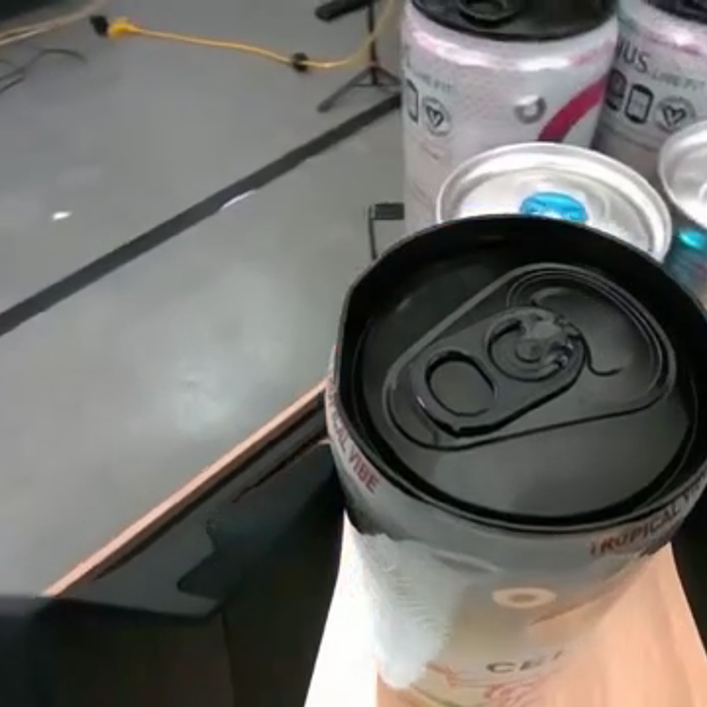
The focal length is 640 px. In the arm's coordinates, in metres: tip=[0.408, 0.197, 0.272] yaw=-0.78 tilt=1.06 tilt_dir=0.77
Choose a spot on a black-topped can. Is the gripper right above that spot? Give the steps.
Black-topped can: at (527, 395)
Where the gripper would land: (492, 470)
Gap right in the image ≈ 0.001 m
Gap up in the image ≈ -0.004 m
Image right, in the arm's axes = (cos(yaw), sin(yaw)) = (cos(-0.78), sin(-0.78)) = (0.711, -0.703)
Image up, in the arm's axes = (-sin(yaw), cos(yaw)) = (0.703, 0.711)
Move = gap right × image right + gap up × image up = 0.001 × (0.711, -0.703) + (-0.004) × (0.703, 0.711) = (-0.002, -0.004) m
Target = tip + move = (0.408, 0.197) + (-0.002, -0.004) = (0.406, 0.193) m
Length of the move = √((-0.002)² + (-0.004)²) = 0.004 m
Lined up (within 0.02 m)? 0.004 < 0.02, so yes
